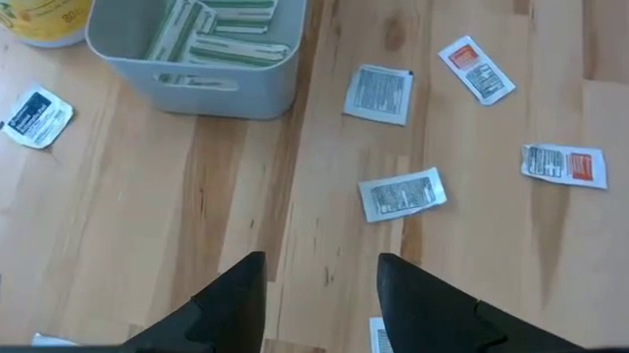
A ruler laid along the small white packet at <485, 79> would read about 6.2 centimeters.
